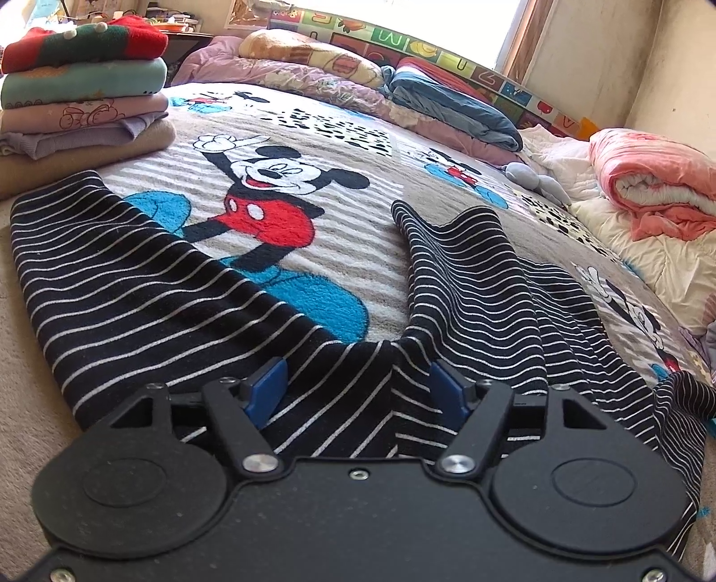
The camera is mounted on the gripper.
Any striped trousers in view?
Yep.

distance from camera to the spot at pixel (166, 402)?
8.2 cm.

